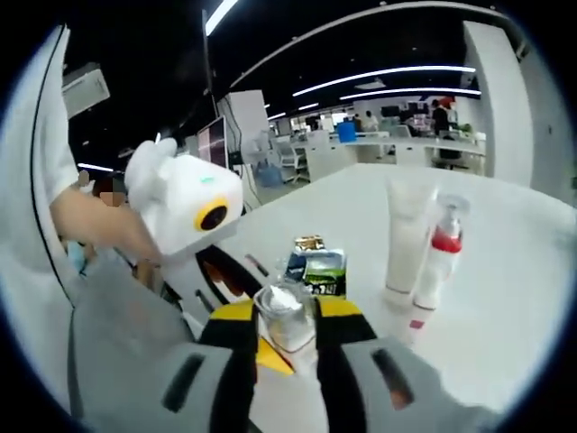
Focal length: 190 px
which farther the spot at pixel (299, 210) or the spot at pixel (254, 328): The spot at pixel (299, 210).
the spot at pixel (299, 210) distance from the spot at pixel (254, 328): 0.551 m.
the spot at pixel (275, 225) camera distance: 0.549 m.
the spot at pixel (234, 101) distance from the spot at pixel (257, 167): 1.891 m.
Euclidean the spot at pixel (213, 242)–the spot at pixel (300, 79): 5.436 m.
